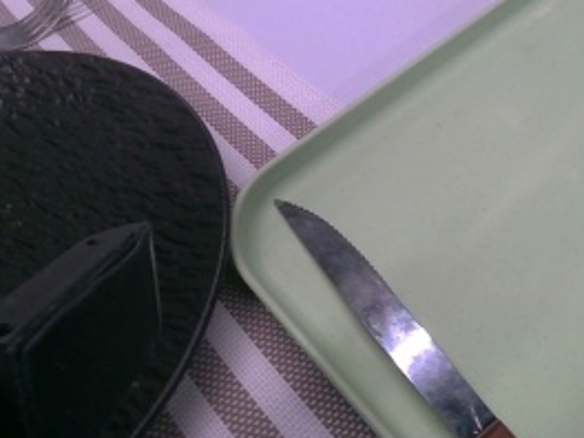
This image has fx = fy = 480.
Prompt: Looking at this photo, is point (330, 89) or point (158, 253) farther from where the picture was taken? Answer in a sentence.
Response: As for point (330, 89) and point (158, 253), the farther away is point (330, 89).

Prompt: How far apart, point to point, are the knife at (394, 335) and point (330, 89) in cm? Answer in a sentence.
Response: In the real scene, the knife at (394, 335) and point (330, 89) are separated by 12.2 centimeters, point to point.

Prompt: Distance of the knife at (394, 335) from camera < 32 centimeters?
Response: Yes

Prompt: How far does point (401, 405) lie from the point of view of this shot in cm? Answer in a sentence.
Response: Seen from the camera, point (401, 405) lies at a depth of 14.6 centimeters.

Prompt: What's the distance from my viewpoint to point (392, 381) in cm? Answer in a sentence.
Response: Along the camera's viewing axis, point (392, 381) is 15.0 centimeters out.

Prompt: What distance is point (348, 377) from the camera at in cm? Answer in a sentence.
Response: Measured from the camera, point (348, 377) is 15.1 centimeters away.

Prompt: Depth to point (206, 401), please. Measure in cm. Answer in a sentence.
Response: Looking through the camera, point (206, 401) is about 15.8 centimeters away.

